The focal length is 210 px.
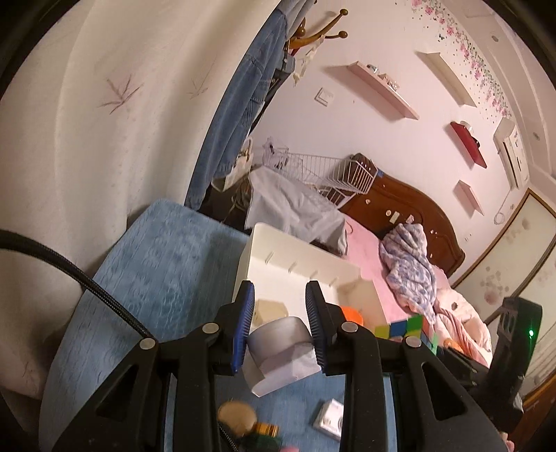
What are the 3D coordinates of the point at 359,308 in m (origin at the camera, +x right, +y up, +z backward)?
(0.193, -0.183, -0.460)

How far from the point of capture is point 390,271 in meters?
1.092

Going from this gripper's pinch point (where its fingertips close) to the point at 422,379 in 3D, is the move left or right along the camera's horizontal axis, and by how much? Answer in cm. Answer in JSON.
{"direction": "right", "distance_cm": 4.5}

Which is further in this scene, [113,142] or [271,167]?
[271,167]

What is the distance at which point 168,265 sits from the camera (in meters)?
0.329

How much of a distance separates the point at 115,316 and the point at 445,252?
224.5cm

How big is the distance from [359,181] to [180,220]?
0.952 meters

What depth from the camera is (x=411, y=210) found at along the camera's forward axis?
1.313 meters

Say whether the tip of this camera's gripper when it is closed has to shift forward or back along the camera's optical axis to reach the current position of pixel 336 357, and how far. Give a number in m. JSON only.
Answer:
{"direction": "back", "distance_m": 0.065}

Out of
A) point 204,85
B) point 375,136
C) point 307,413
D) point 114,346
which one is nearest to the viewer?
point 114,346

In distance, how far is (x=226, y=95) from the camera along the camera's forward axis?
1.582 feet

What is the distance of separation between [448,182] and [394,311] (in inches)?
47.46

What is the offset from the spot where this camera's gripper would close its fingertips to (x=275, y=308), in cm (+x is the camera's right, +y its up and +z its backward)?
(-0.6, -10.0, -22.3)

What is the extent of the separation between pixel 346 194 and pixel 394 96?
2.128 ft

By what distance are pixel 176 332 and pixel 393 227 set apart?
1.489 m

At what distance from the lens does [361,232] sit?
4.081ft

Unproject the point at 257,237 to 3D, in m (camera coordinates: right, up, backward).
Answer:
(-0.043, -0.011, -0.423)

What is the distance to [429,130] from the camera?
1067mm

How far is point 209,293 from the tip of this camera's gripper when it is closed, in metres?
0.246

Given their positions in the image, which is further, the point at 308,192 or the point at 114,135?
the point at 308,192

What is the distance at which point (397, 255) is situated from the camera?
1.155 meters

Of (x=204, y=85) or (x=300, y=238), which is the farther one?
(x=300, y=238)

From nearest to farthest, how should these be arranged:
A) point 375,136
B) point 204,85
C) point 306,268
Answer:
1. point 204,85
2. point 306,268
3. point 375,136

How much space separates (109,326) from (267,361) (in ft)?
0.853

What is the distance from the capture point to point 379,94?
0.969 m

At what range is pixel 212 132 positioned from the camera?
534 millimetres

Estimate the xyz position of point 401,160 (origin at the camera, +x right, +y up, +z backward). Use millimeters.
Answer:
(822, 479, -1203)
